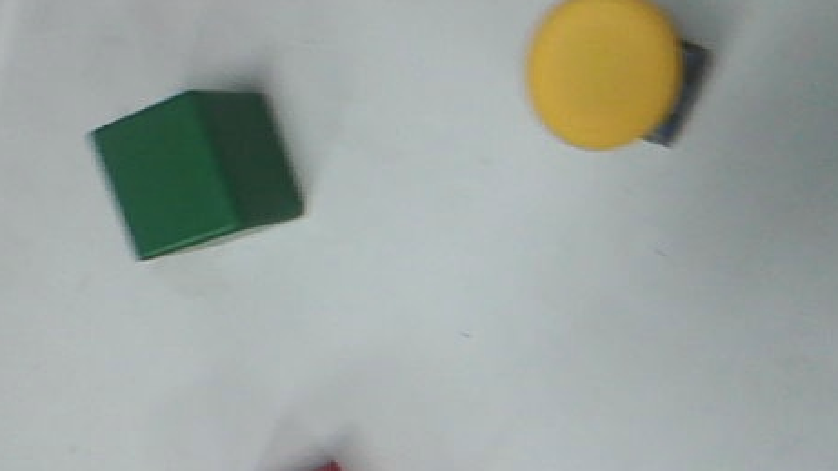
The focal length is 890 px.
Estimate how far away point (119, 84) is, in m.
0.355
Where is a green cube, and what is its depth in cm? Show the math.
Location: (195, 164)
Edge pixels: (117, 199), (279, 140)
Apparent span = sqrt((279 - 117)^2 + (199 - 140)^2) = 172 px
Physical span ≈ 6.1 cm
Distance = focal length * physical span / apparent span = 890 * 6.1 / 172 = 31.6 cm
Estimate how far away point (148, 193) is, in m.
0.303
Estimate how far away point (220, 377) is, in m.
0.368
